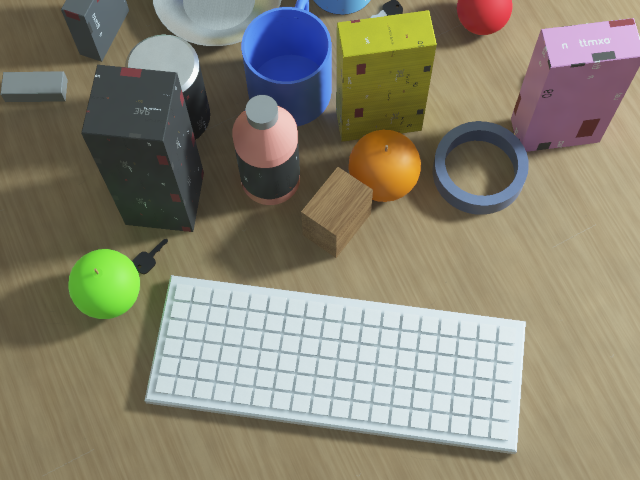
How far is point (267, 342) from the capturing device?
1002 mm

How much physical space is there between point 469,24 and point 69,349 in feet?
1.792

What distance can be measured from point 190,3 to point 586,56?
464 mm

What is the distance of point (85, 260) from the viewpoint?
991 mm

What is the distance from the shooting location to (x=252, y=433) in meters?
0.985

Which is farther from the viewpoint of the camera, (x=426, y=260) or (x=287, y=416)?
(x=426, y=260)

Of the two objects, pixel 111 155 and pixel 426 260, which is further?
pixel 426 260

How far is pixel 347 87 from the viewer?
99.6 cm

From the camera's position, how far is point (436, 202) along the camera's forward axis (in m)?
1.074

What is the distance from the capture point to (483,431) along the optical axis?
3.172 feet

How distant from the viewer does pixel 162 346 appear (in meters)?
1.004

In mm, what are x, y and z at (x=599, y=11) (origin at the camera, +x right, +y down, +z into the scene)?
(317, -259, 1160)

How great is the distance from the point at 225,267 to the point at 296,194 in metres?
0.109

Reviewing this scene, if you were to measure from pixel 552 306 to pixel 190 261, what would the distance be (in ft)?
1.216

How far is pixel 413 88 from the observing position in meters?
1.017

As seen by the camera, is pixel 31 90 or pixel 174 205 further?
pixel 31 90

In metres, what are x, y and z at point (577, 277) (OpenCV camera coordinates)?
(0.262, 0.038, 1.041)
